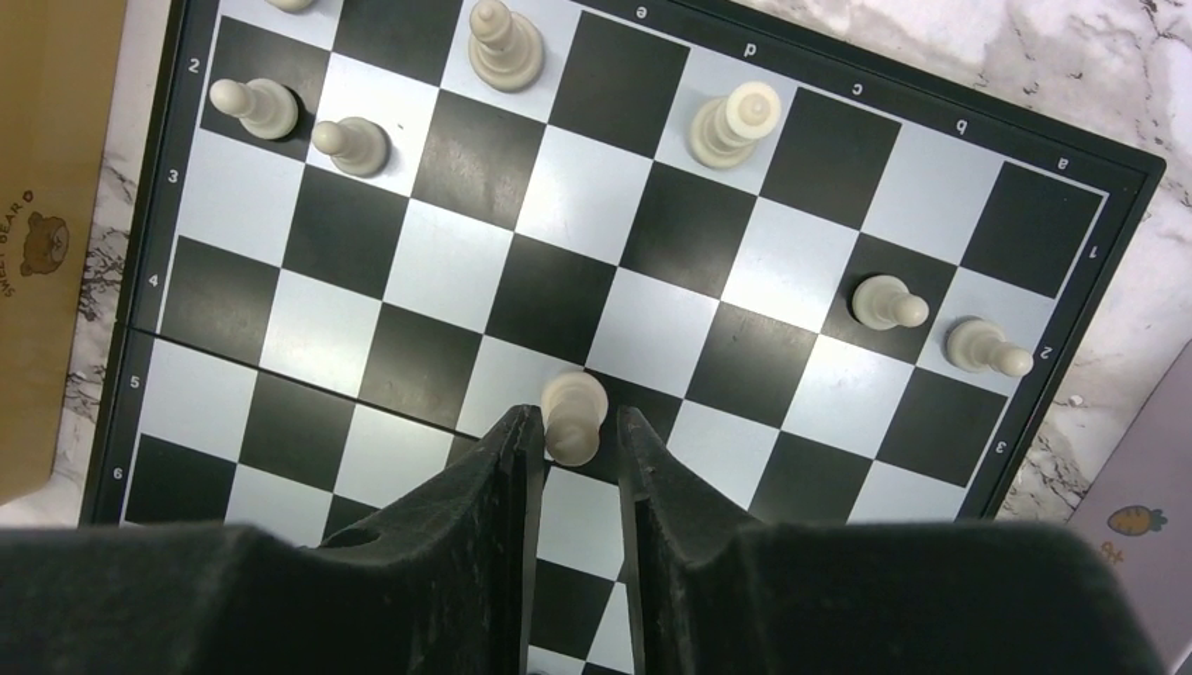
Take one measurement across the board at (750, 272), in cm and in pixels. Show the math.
Real span ~ 29.3 cm
Opposite edges: (127, 272), (1111, 272)
Apparent span = 1111 - 127 = 984 px
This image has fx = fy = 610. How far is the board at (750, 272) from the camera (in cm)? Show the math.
Depth = focal length * real span / apparent span = 610 * 29.3 / 984 = 18.2 cm
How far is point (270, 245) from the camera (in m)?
0.179
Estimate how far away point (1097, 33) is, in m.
0.181
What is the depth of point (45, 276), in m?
0.181
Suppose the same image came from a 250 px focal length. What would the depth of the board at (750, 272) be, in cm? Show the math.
Depth = focal length * real span / apparent span = 250 * 29.3 / 984 = 7.4 cm
